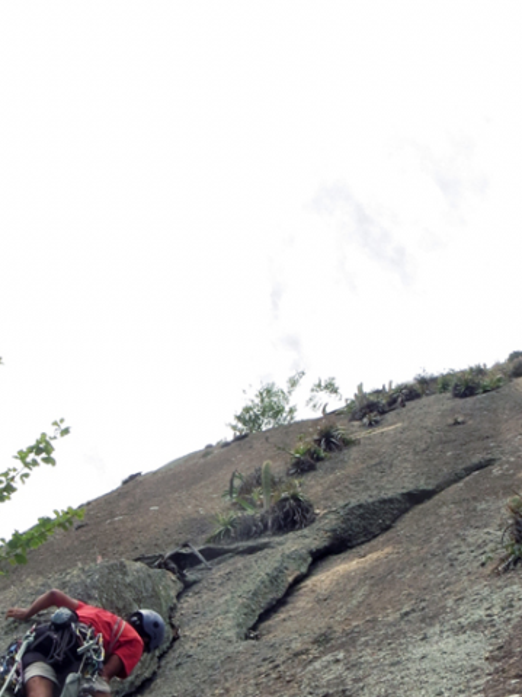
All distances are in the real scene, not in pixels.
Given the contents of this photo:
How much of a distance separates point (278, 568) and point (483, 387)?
29.4 feet

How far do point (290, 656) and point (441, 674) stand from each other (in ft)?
6.90

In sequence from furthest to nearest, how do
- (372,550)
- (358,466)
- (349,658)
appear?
(358,466)
(372,550)
(349,658)

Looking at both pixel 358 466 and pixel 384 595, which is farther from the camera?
pixel 358 466

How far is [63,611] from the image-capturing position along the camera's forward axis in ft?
26.6

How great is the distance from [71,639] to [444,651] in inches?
142

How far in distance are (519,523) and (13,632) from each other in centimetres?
541

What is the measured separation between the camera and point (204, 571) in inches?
478

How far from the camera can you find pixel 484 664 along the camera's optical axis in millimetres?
5756

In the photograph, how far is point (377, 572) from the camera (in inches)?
372

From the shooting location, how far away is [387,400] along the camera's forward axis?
65.8 feet

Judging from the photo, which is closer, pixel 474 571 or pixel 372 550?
pixel 474 571

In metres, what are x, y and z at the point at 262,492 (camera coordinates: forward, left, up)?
(13.81, -0.01, -2.23)

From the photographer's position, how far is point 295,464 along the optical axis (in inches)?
628

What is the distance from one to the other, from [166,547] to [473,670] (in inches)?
335

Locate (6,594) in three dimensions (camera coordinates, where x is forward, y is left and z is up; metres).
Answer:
(12.10, 3.49, -3.41)

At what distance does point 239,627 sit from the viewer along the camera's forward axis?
9451 mm

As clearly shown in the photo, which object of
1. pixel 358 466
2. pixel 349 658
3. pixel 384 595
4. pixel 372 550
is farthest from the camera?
pixel 358 466

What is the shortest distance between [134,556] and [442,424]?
5908 millimetres

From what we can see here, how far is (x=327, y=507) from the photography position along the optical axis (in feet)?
42.3

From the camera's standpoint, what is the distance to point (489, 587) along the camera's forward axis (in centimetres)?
745

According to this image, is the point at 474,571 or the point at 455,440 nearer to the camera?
the point at 474,571

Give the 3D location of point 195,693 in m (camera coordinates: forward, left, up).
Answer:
(7.88, 0.58, -3.08)
